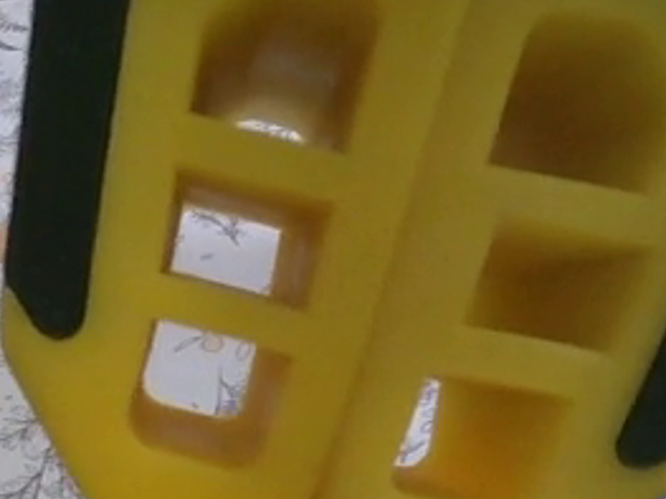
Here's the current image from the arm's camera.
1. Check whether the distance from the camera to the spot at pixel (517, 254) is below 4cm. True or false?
False.
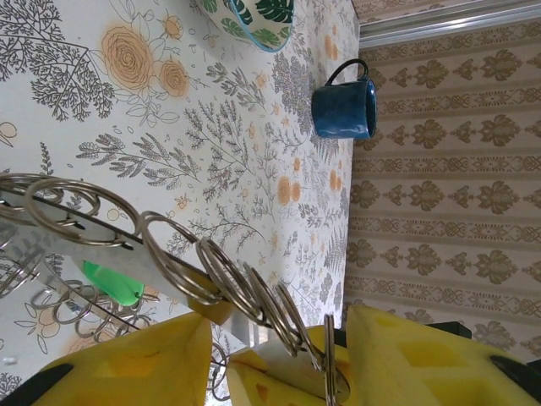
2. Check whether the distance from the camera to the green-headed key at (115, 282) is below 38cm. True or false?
True.
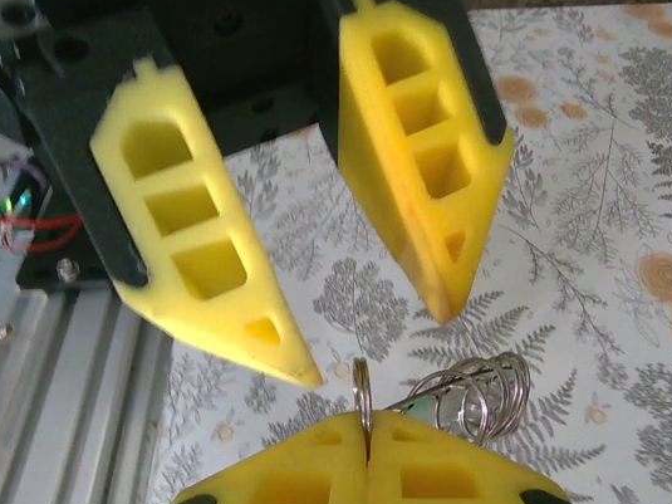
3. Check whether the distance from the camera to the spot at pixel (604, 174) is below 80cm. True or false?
True.
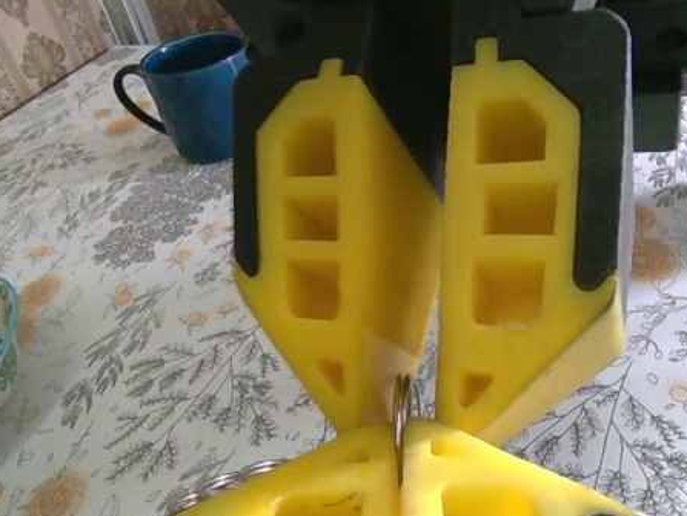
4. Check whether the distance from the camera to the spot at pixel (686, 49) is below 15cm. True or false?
True.
